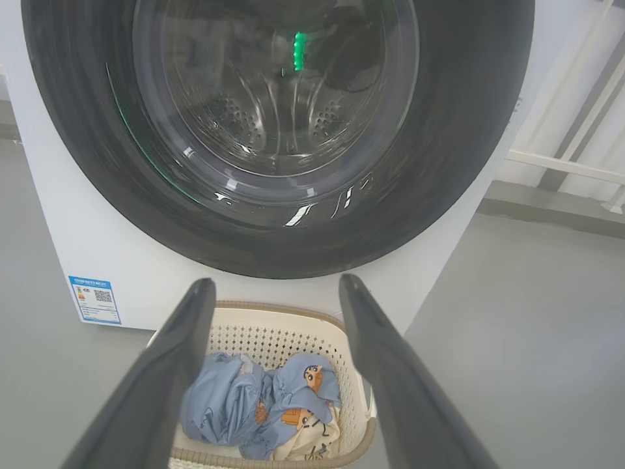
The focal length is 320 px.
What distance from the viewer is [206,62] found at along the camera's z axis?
0.370 meters

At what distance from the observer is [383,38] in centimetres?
34.5

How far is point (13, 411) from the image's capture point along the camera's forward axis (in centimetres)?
41.5

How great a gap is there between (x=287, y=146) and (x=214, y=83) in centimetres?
11.9

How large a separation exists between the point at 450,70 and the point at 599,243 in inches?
59.07

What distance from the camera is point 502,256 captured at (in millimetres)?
1130

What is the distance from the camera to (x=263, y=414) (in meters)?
0.452

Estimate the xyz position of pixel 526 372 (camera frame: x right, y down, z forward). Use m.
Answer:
(0.468, 0.304, 0.710)

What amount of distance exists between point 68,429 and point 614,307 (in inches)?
55.84

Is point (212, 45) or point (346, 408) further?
point (346, 408)

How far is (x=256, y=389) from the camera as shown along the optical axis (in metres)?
0.433

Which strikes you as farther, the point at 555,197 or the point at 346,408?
the point at 555,197

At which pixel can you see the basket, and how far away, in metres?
(273, 326), 0.533 metres

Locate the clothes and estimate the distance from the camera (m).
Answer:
(260,404), 0.456 m

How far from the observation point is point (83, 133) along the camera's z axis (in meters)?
0.338

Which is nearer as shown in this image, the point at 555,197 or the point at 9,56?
the point at 9,56

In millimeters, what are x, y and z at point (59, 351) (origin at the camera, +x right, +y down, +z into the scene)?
(-444, 205, 509)

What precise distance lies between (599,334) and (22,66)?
130.4cm

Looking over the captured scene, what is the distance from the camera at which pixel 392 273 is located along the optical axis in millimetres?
520

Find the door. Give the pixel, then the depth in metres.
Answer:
(442, 163), 0.375 metres
